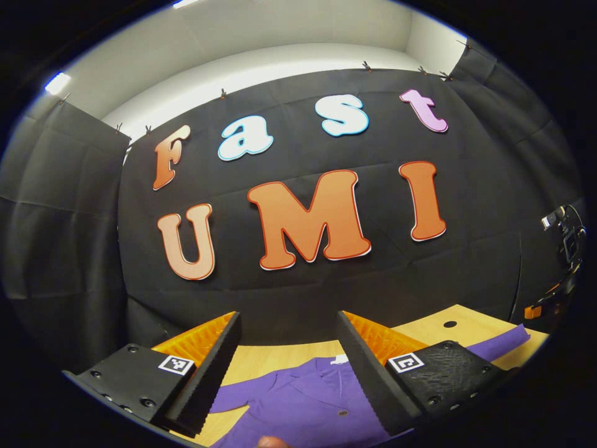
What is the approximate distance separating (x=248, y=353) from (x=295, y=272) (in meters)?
0.48

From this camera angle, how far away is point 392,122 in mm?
642

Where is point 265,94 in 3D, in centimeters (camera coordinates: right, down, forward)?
(-15.2, -72.9, 77.8)

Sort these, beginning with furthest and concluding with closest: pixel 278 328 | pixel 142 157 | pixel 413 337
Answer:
1. pixel 142 157
2. pixel 278 328
3. pixel 413 337

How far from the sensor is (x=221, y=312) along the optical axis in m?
0.73

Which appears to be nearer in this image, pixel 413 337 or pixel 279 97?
pixel 413 337

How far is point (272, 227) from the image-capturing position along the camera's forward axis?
0.69 meters

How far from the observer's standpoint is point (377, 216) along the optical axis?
62.7 centimetres

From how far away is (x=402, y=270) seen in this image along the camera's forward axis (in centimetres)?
61.5

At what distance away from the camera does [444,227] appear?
58.8 centimetres

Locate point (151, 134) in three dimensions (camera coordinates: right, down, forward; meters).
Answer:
(-0.931, -0.664, 0.894)

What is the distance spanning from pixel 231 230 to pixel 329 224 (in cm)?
36.2

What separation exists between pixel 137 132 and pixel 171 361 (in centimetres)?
166.2

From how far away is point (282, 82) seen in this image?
2.511ft

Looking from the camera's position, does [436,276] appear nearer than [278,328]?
Yes

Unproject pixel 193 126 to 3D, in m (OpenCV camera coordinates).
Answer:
(-0.548, -0.600, 0.834)

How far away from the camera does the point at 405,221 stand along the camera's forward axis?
61.5cm

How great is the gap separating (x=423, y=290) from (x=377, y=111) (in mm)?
828

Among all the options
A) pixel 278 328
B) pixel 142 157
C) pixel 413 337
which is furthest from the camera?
pixel 142 157

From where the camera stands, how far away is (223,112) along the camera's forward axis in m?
0.81

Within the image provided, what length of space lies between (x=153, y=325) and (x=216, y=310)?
0.48 m

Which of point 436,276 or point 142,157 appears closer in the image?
point 436,276

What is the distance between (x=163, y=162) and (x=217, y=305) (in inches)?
34.57
